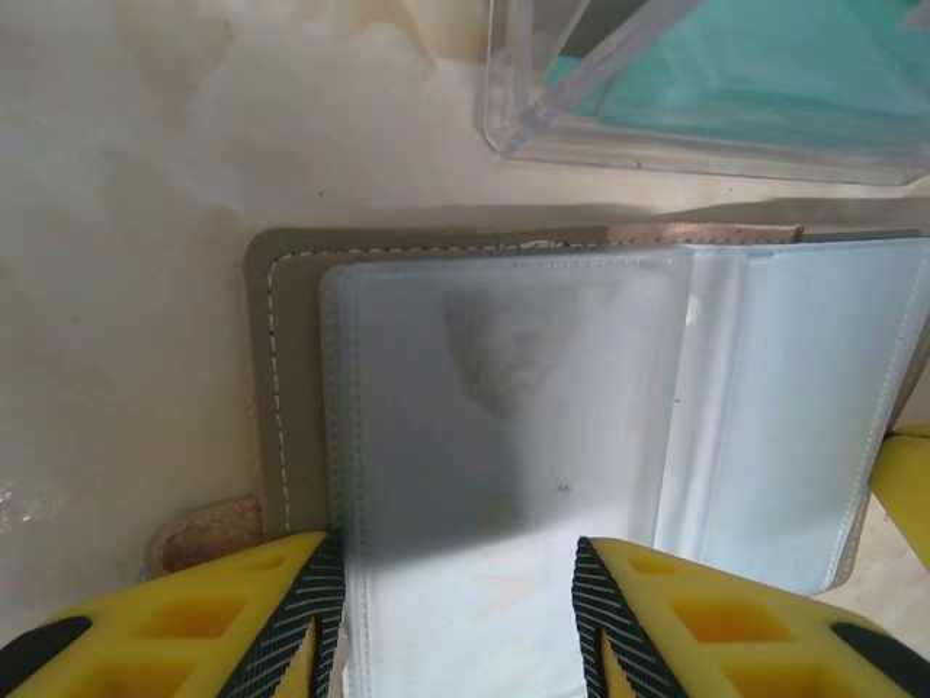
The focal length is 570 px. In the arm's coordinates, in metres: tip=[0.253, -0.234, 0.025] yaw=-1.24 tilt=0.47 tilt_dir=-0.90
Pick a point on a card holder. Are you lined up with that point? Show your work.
Card holder: at (525, 403)
Where the gripper would land: (452, 552)
Error right in the picture ≈ 0.013 m
Error up in the picture ≈ 0.025 m
Picture right, in the arm's axes = (cos(yaw), sin(yaw)) = (cos(-1.24), sin(-1.24)) = (0.325, -0.946)
Picture up, in the arm's axes = (-sin(yaw), cos(yaw)) = (0.946, 0.325)
Move = error right · picture right + error up · picture up = 0.013 · (0.325, -0.946) + 0.025 · (0.946, 0.325) = (0.028, -0.004) m
Goal = tip + move = (0.253, -0.234) + (0.028, -0.004) = (0.281, -0.238) m
Distance to move = √(0.028² + (-0.004)²) = 0.028 m
Lined up (within 0.02 m)? 0.028 ≥ 0.02, so no
